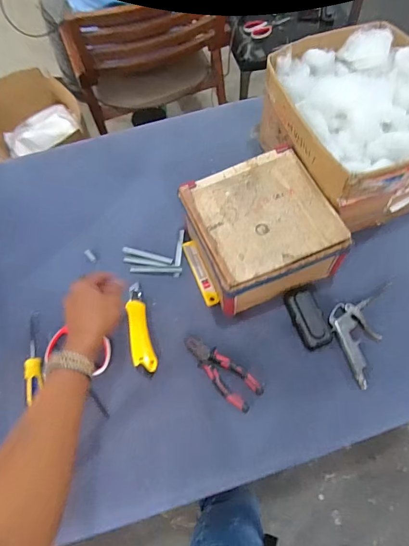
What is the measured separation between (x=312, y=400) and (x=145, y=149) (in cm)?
64.2

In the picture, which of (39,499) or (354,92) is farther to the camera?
(354,92)

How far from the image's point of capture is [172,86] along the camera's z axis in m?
1.46

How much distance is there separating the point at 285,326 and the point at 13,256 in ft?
1.82

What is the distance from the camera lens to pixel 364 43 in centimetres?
66.9

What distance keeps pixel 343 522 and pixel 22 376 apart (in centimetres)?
110.1

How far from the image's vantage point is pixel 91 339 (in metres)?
0.45

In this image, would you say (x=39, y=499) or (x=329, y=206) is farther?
(x=329, y=206)

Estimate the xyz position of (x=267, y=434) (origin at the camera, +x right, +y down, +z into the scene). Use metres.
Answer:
(0.101, 0.256, 0.582)

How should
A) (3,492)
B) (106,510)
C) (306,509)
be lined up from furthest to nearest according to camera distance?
(306,509) → (106,510) → (3,492)

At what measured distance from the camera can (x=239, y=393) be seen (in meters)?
0.60

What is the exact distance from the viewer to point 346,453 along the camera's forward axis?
3.929 feet

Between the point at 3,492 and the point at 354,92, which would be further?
the point at 354,92

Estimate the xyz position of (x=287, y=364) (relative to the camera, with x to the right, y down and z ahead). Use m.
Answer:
(0.139, 0.153, 0.614)

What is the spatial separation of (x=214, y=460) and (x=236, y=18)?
154.9cm

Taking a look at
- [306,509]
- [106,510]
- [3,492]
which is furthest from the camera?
[306,509]

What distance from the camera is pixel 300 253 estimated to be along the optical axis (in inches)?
22.30

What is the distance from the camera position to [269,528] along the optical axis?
45.49 inches

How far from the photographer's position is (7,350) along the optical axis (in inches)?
25.30

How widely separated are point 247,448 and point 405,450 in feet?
3.07

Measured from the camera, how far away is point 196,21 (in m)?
1.22

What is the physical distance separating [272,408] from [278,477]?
76.6 centimetres

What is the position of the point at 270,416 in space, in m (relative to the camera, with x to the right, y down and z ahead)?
(0.106, 0.231, 0.590)
